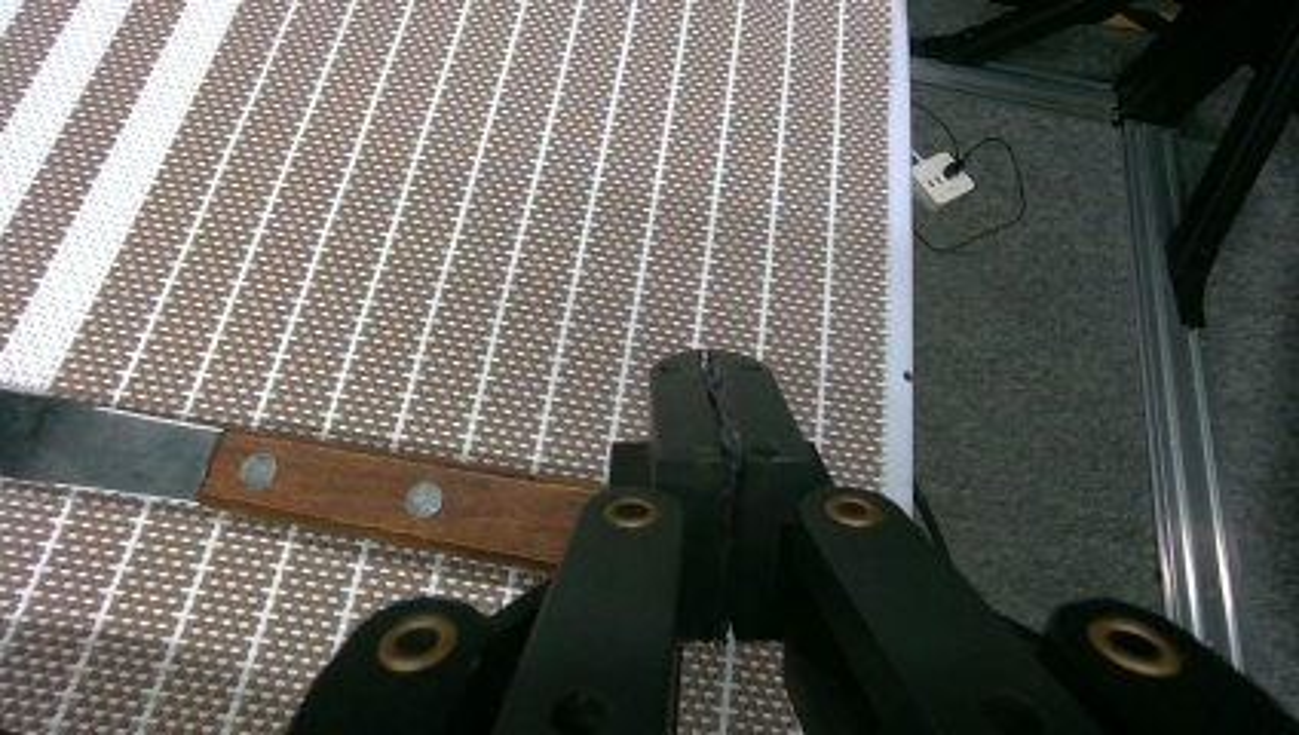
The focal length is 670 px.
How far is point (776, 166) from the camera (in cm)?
14.8
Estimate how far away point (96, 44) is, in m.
0.15
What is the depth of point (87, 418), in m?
0.11
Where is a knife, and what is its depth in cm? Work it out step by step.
Position in the image: (488, 512)
Opposite edges: (287, 519), (300, 438)
Size in pixels = sqrt((300 - 287)^2 + (519 - 438)^2) = 82 px
Real size: about 1.3 cm
Depth = focal length * real size / size in pixels = 670 * 1.3 / 82 = 10.6 cm
